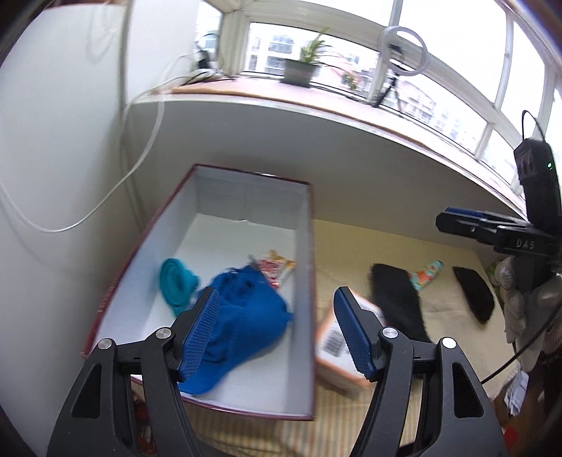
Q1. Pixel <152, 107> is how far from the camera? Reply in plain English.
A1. About 26.6cm from the camera.

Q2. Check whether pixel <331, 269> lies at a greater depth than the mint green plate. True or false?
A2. I can't tell, because I don't see any mint green plate.

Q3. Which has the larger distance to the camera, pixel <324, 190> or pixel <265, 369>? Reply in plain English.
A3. Pixel <324, 190> is more distant.

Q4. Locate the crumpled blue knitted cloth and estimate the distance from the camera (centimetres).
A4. <246, 326>, 20.3cm

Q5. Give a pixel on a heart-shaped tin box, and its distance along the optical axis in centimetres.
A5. I can't see the heart-shaped tin box here.

